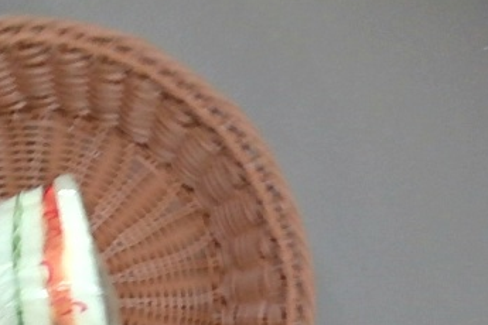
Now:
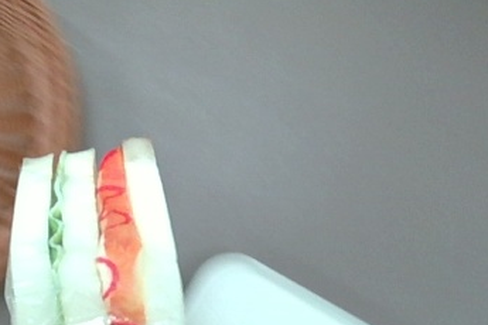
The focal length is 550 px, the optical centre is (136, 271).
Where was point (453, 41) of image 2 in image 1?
out of view
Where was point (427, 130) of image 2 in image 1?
out of view
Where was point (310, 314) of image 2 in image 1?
out of view
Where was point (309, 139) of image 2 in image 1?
out of view
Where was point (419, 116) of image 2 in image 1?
out of view
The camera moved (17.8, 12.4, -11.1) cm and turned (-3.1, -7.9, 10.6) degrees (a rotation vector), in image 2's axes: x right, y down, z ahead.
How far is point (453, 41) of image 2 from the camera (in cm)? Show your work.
In image 1: out of view, so can't triangulate
Depth by eye: about 42.4 cm
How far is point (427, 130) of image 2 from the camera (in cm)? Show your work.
In image 1: out of view, so can't triangulate
Depth by eye: about 43.1 cm
